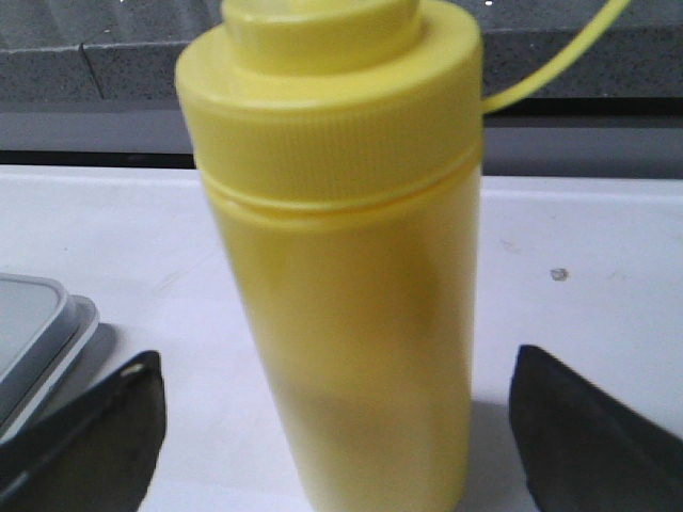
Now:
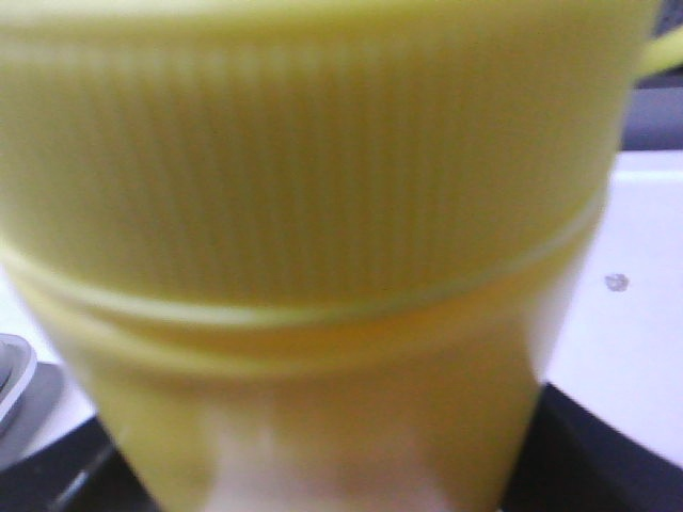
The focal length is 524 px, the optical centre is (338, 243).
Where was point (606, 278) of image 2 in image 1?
[551, 271]
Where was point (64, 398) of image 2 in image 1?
[118, 352]
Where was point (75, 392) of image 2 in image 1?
[127, 347]
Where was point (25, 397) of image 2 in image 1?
[84, 351]
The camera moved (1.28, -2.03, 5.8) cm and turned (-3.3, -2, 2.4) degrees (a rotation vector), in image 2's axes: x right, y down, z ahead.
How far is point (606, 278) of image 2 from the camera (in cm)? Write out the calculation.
Same point in image 1: (551, 271)
Lens distortion: small
Corrected for the turn = (551, 271) rotated by (3.3, 2, -2.4) degrees = (573, 232)
Disparity in y = 232 - 278 = -46 px
Pixels from centre = 232 - 243 = -11 px
Depth = (focal length * move down - pixels from centre * move ahead) / disparity = (524 * (-2.03) - (-11) * 5.8) / (-46) = (-1063.72 - (-63.8)) / (-46) = -999.92 / (-46) = 21.7 cm
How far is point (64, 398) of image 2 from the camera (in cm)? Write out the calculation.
Same point in image 1: (118, 352)
Lens distortion: small
Corrected for the turn = (118, 352) rotated by (3.3, 2, -2.4) degrees = (145, 328)
Disparity in x = 145 - 64 = 81 px
Pixels from centre = 145 - 338 = -193 px
Depth = (focal length * move right - pixels from centre * move ahead) / disparity = (524 * 1.28 - (-193) * 5.8) / 81 = (670.72 - (-1119.4)) / 81 = 1790.12 / 81 = 22.1 cm
